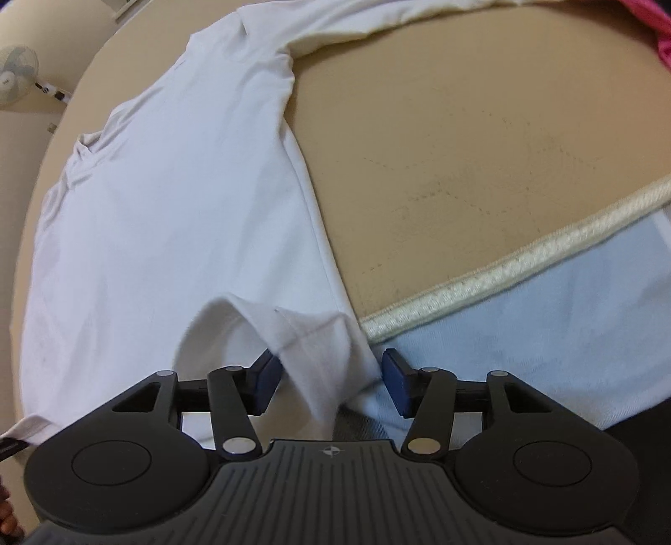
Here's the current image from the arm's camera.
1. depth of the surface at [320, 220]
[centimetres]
It's about 17.9 centimetres away.
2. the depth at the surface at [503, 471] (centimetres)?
Approximately 4.3 centimetres.
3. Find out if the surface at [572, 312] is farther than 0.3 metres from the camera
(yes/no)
No.
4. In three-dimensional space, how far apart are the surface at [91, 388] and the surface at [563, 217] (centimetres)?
About 40.3 centimetres apart.
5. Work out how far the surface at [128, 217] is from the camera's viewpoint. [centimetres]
About 25.9 centimetres from the camera.
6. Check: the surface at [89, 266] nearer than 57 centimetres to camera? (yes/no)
Yes.
